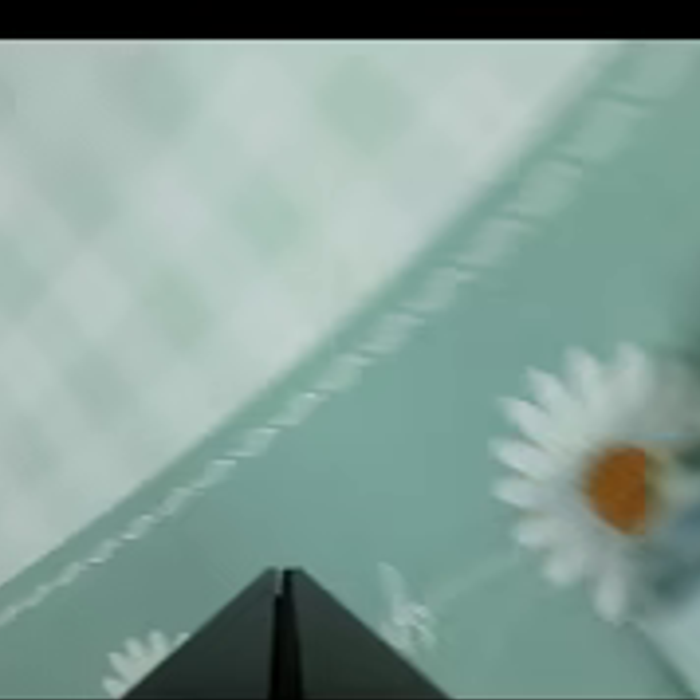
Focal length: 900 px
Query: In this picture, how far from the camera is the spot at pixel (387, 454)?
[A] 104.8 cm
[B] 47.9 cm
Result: B
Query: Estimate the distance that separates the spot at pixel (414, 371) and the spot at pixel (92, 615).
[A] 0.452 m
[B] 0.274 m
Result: B
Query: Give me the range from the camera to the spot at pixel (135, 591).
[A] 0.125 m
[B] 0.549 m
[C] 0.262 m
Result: B
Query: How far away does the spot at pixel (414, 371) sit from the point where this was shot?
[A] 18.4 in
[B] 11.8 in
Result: A
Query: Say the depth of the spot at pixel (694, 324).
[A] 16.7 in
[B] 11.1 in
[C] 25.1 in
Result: A
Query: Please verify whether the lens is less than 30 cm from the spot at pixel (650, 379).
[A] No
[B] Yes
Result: A
